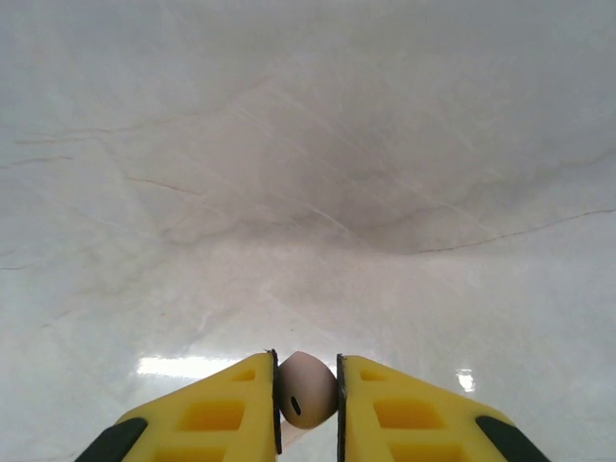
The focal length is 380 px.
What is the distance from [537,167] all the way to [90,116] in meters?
0.143

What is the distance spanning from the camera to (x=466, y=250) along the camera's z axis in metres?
0.122

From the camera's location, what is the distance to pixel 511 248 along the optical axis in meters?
0.120

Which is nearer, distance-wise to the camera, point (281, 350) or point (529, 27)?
point (529, 27)

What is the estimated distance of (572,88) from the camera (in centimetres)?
10.9

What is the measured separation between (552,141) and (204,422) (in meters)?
0.118

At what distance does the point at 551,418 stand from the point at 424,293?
64 mm

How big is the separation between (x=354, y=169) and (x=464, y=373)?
79 mm

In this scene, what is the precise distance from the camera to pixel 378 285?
12.7 centimetres

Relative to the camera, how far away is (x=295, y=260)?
12.8 centimetres

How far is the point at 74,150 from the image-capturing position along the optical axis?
0.419 ft

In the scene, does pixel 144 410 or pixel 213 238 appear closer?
pixel 144 410

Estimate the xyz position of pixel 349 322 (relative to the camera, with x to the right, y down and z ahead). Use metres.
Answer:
(0.014, 0.031, 0.131)

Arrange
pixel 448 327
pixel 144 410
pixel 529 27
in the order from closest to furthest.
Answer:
pixel 144 410, pixel 529 27, pixel 448 327

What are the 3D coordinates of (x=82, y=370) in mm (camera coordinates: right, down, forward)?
(-88, 54, 146)

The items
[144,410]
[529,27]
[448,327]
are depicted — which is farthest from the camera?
[448,327]

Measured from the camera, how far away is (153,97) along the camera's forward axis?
0.121m

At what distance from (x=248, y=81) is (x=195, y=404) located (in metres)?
0.092

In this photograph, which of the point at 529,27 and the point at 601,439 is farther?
the point at 601,439

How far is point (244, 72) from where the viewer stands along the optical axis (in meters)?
0.117

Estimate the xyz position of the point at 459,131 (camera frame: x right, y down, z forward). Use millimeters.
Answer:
(45, -30, 115)

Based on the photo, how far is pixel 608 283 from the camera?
0.393 ft

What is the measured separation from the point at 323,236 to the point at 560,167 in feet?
0.243
